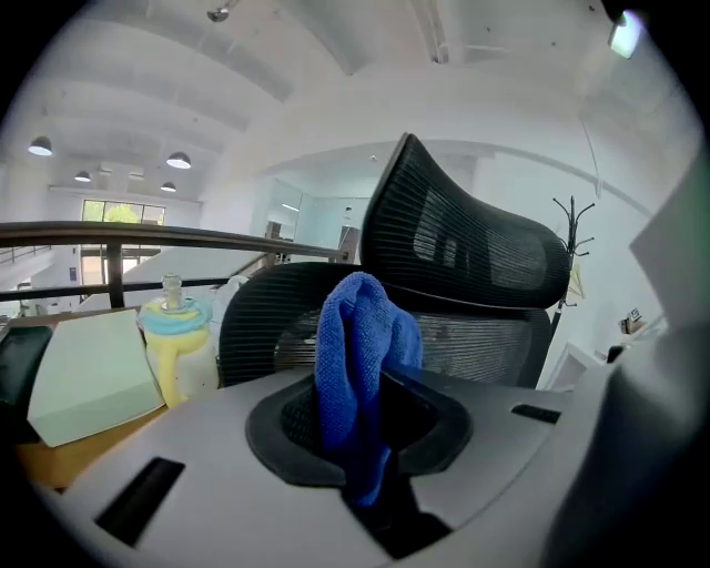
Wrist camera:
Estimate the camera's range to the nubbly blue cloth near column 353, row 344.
8.5 cm
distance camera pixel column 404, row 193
10.4 cm
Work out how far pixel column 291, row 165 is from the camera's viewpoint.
210.6 cm
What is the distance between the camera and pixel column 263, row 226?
307.5 cm
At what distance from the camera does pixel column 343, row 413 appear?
7.3 cm
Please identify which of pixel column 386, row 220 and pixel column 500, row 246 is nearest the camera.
Pixel column 386, row 220
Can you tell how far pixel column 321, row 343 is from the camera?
7.5 cm
